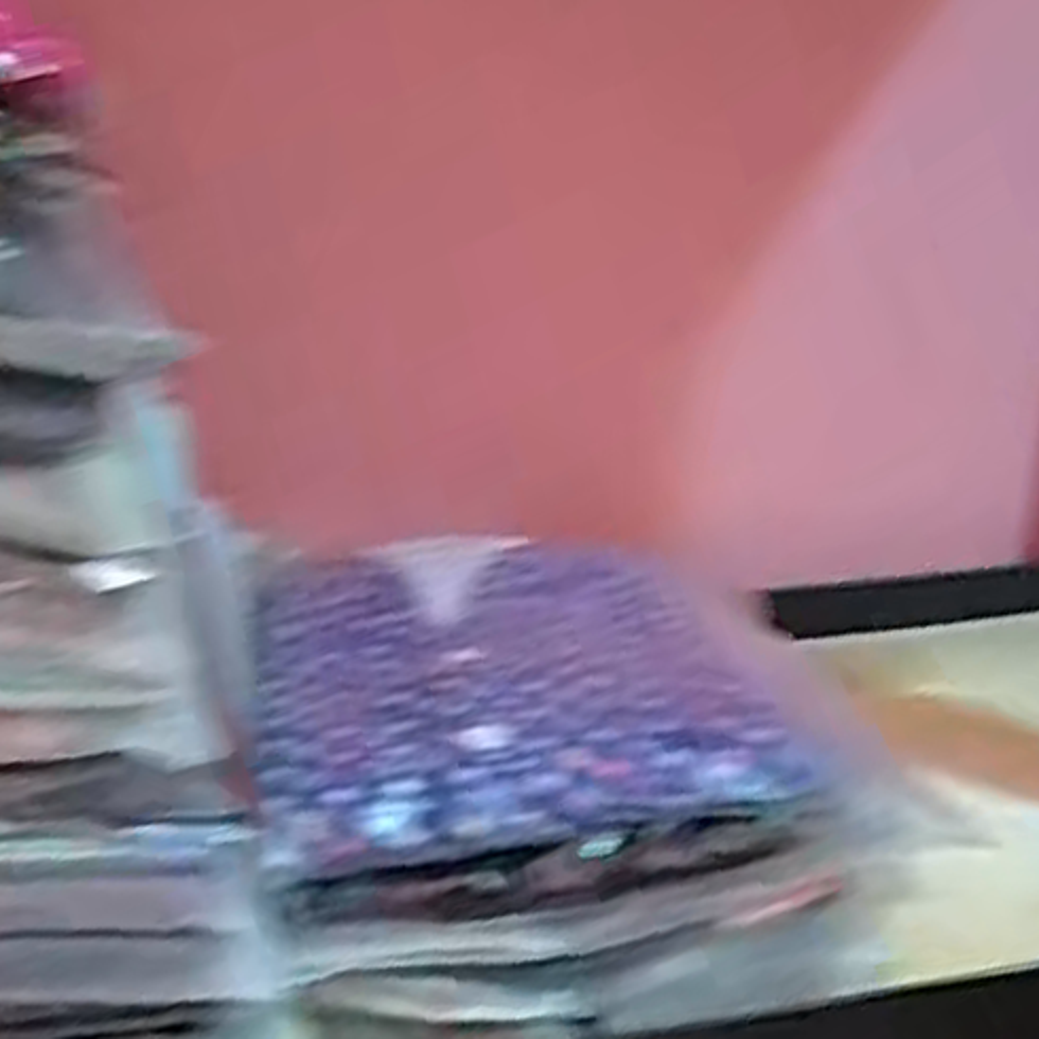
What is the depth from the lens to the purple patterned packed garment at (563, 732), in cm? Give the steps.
Edges: (261, 810), (853, 727)
Physical size parallel to the image plane ≈ 28.5 cm
Size in the image = √((853 - 261)² + (810 - 727)²) = 598 px
Focal length ≈ 1510 px
Depth = focal length × physical size / size in the image = 1510 × 28.5 / 598 = 72.0 cm
